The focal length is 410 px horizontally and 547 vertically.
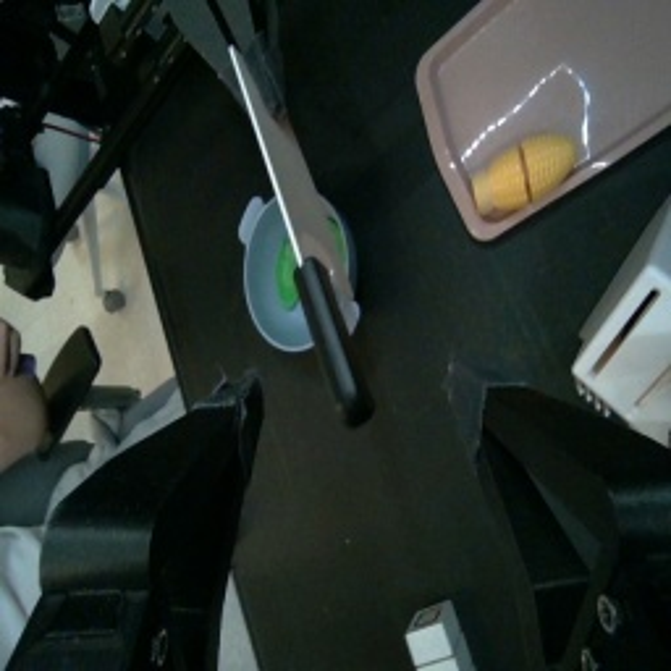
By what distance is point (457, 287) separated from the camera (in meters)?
0.381

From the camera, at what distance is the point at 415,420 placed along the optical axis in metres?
0.397

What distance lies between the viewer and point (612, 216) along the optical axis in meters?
0.331

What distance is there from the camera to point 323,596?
43.8 cm

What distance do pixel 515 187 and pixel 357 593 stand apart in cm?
32.7

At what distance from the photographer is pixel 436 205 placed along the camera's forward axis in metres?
0.392

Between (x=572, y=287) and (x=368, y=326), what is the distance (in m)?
0.184

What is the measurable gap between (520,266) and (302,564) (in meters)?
0.319

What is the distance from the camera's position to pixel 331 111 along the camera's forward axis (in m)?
0.443

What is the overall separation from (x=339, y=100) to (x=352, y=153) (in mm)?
48

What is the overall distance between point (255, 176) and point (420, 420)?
28.9 centimetres

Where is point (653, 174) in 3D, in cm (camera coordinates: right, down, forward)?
(24.8, -9.4, 31.9)

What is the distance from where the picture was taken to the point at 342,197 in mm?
435

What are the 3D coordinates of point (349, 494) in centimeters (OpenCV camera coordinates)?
(1.3, 12.4, 42.5)

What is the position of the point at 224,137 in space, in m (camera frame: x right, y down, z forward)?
(-0.144, -0.186, 0.521)

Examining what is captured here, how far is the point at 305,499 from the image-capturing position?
44.7 centimetres

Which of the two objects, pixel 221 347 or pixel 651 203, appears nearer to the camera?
pixel 651 203

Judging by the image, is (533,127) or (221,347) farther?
(221,347)

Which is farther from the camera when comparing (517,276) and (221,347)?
(221,347)

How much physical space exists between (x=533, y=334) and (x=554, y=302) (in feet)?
0.085

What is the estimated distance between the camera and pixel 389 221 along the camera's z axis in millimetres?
411
